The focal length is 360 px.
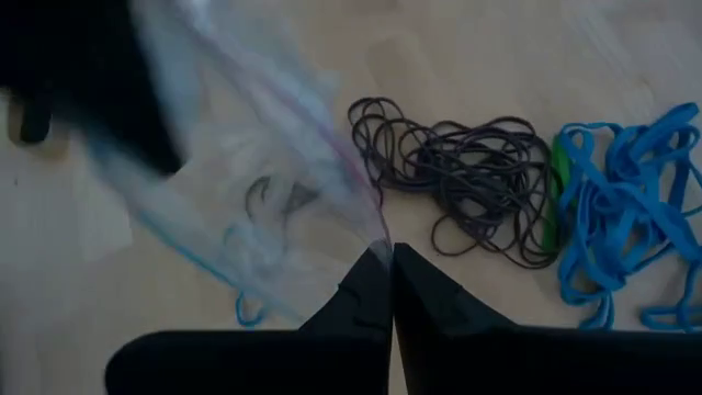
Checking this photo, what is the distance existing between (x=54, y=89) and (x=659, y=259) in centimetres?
29.8

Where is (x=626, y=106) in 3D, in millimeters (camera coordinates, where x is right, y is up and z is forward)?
(188, 64, 242)

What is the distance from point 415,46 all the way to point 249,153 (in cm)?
15.2

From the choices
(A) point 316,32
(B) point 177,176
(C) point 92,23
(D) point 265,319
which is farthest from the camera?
(A) point 316,32

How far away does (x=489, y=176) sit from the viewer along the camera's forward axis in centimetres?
23.5

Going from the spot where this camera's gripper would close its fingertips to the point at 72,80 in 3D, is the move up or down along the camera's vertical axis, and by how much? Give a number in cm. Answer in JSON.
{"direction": "up", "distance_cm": 5.1}

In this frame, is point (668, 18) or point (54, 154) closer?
point (668, 18)

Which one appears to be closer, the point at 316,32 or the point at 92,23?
the point at 92,23

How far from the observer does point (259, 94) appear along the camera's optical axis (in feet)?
0.93

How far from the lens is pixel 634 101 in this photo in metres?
0.24

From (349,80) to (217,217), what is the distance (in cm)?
14.4

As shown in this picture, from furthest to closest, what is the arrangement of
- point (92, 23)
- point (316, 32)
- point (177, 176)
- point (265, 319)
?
point (316, 32) > point (177, 176) > point (265, 319) > point (92, 23)

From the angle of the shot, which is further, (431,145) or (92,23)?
(431,145)

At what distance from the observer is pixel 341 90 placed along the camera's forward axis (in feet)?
0.90

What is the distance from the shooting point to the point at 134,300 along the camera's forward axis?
254mm

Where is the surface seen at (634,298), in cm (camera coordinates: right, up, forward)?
(16.9, -5.9, 21.2)

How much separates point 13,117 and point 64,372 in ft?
0.68

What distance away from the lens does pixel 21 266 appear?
10.76 inches

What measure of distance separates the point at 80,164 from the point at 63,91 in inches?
9.68

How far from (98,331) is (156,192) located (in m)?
0.11

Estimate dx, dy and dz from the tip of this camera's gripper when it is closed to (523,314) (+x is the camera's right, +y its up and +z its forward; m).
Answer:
(0.094, -0.052, 0.109)

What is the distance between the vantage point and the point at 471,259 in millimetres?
231

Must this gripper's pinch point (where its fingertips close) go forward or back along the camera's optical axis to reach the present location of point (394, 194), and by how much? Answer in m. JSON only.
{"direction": "forward", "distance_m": 0.140}

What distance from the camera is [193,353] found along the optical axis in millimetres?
35

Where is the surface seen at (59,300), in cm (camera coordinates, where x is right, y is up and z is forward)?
(-21.8, -7.4, 26.2)

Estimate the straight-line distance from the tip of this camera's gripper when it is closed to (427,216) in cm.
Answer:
13.8

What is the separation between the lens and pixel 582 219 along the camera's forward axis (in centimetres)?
20.8
